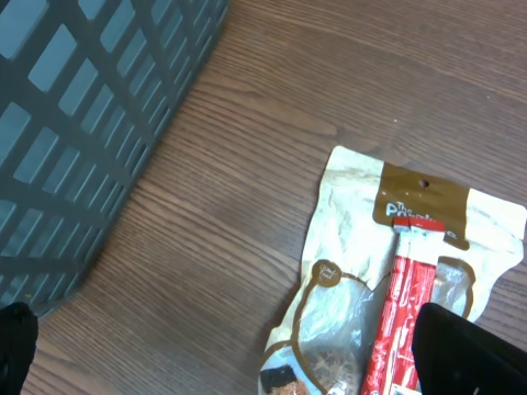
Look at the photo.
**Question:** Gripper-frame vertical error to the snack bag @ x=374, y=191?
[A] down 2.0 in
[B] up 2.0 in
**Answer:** [A] down 2.0 in

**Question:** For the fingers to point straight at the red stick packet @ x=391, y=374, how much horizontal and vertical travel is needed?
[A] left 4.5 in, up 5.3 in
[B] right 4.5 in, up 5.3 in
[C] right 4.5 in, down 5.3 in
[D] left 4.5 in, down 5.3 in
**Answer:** [C] right 4.5 in, down 5.3 in

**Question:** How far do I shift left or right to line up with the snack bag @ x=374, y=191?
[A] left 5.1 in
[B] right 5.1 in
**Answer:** [B] right 5.1 in

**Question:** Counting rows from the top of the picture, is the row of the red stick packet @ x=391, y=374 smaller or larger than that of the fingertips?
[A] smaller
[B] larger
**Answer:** [B] larger

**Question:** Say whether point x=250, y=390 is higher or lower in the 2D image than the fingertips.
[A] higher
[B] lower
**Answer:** [B] lower

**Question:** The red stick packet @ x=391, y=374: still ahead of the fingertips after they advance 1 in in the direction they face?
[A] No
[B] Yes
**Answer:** [B] Yes

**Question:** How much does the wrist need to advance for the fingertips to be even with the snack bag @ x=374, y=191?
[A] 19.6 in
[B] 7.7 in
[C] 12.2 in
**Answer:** [B] 7.7 in

